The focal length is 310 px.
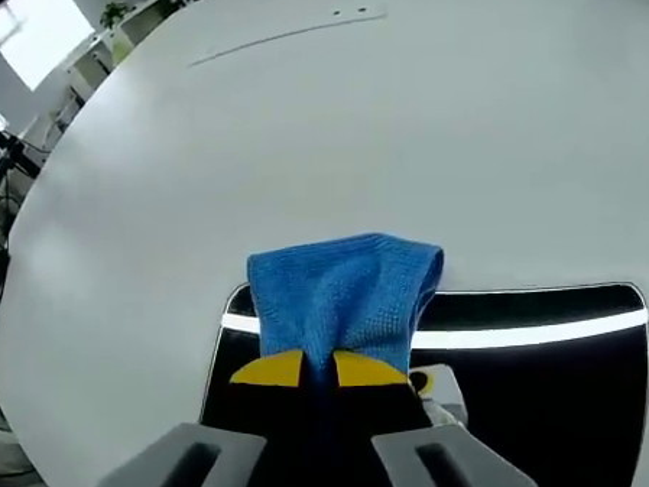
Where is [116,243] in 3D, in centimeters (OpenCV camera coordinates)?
(-18.0, 0.4, 22.1)

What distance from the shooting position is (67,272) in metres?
0.230

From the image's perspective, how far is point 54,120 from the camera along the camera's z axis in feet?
10.358

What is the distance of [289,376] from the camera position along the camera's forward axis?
0.296 feet

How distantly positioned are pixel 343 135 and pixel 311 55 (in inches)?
5.18

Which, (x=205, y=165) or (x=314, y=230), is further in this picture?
(x=205, y=165)

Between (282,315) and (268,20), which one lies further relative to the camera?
(268,20)

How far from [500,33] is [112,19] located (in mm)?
5144

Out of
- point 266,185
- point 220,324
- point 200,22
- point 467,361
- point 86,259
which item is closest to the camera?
point 467,361

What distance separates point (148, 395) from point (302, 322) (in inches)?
4.97

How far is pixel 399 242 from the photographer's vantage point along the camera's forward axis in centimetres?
11.7

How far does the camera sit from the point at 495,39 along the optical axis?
20.9cm

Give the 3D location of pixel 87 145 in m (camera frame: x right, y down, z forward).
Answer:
(-0.384, -0.152, 0.365)

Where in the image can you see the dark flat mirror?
[545, 385]

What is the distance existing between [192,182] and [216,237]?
0.065 metres

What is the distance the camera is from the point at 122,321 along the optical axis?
0.597ft

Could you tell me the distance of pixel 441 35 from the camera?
0.229 metres

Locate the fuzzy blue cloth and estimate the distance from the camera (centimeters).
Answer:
(343,296), 11.2 centimeters

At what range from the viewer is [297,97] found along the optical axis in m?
0.234
